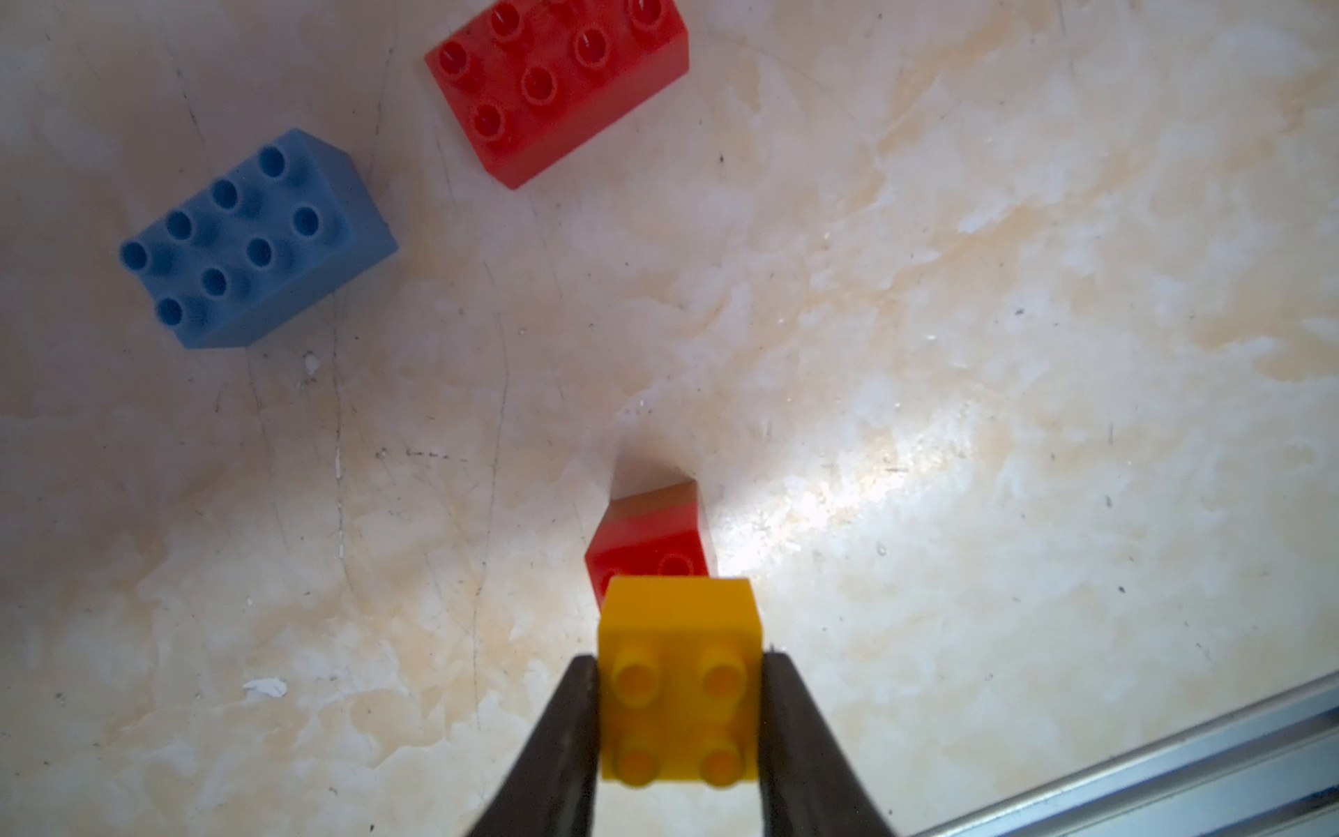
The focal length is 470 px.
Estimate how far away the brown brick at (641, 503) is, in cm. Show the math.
Actual span ~ 3.0 cm
Edge pixels: (607, 510), (697, 492)
Apparent span = sqrt((697 - 607)**2 + (510 - 492)**2) = 92 px
Distance from the camera = focal length * actual span / apparent span = 470 * 3.0 / 92 = 15.3 cm
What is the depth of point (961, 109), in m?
0.139
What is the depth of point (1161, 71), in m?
0.136
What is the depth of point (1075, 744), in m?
0.171
